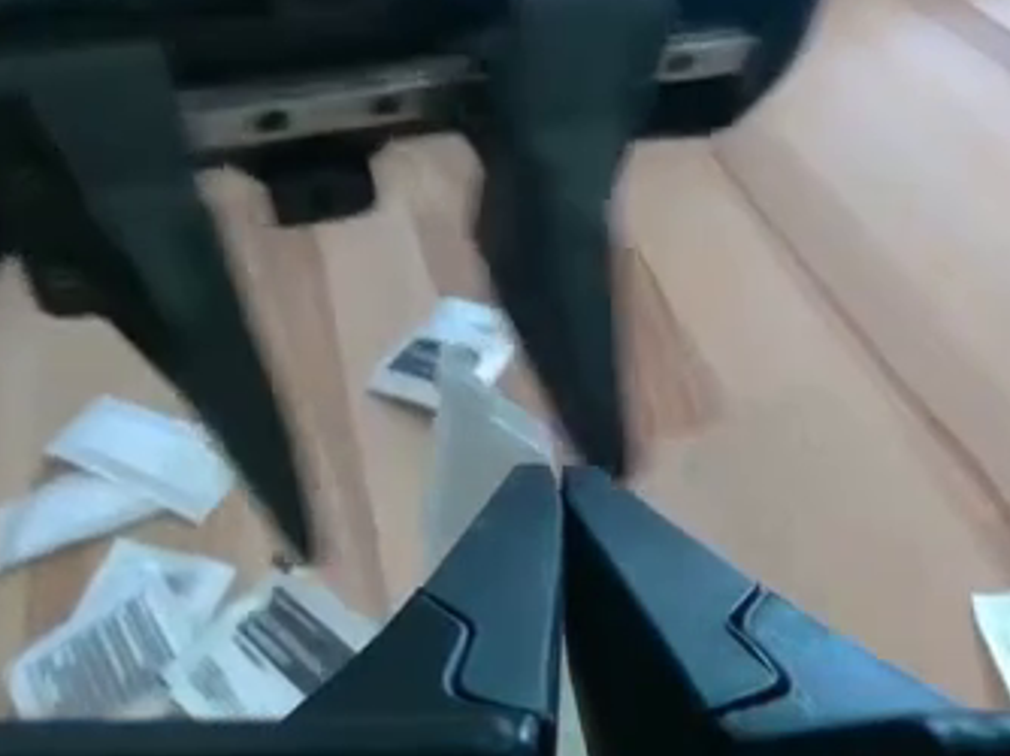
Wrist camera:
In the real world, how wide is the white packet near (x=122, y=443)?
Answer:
1.2 in
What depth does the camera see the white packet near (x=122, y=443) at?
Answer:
15.2 in
